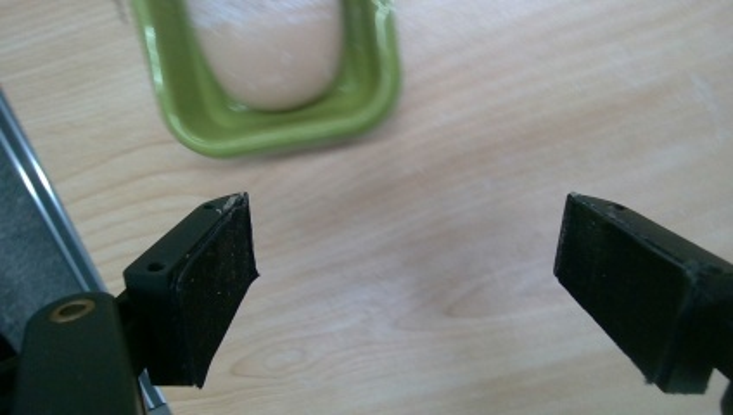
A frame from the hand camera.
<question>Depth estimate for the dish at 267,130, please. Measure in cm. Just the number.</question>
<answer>14.4</answer>
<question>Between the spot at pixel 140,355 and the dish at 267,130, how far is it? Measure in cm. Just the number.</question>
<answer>9.6</answer>
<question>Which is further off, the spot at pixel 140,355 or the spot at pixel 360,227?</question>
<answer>spot at pixel 360,227</answer>
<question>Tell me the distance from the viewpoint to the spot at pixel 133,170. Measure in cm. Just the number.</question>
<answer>18.6</answer>
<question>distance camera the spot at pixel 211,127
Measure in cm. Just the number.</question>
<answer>15.2</answer>
